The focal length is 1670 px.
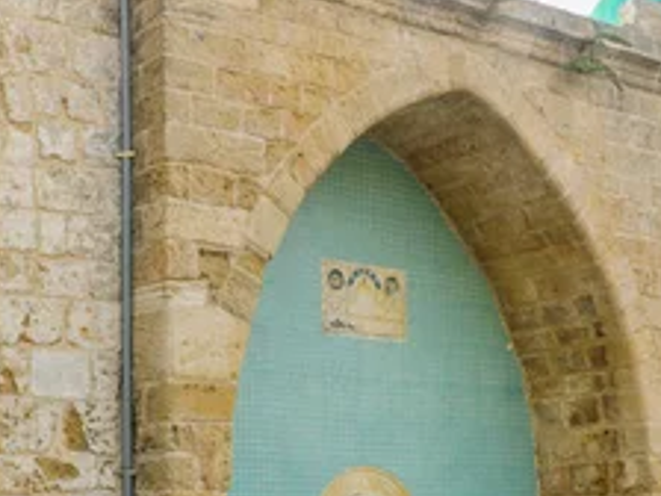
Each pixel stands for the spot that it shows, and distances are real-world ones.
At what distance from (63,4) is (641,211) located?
378 cm

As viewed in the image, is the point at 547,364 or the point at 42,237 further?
the point at 547,364

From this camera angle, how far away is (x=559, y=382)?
388 inches

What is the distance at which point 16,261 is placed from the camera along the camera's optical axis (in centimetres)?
695

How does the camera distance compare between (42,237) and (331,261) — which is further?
(331,261)

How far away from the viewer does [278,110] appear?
25.3 ft

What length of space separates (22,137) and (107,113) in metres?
0.48

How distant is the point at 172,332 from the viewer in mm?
7135

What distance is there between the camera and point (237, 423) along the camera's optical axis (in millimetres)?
8354

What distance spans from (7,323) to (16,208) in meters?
0.50

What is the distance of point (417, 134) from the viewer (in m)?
9.14

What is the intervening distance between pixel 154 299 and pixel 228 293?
1.19 feet

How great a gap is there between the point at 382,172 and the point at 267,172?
1.91 metres

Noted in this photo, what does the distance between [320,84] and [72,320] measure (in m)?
1.71

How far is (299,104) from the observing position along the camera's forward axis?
7.79m

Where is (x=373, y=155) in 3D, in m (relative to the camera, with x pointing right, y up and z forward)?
(0.23, 0.52, 9.39)

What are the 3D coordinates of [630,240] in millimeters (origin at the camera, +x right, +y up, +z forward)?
(1653, 41, 9459)

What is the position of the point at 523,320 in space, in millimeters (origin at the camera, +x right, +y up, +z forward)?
(1119, -421, 9875)

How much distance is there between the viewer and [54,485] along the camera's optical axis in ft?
22.8

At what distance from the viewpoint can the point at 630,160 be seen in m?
9.52
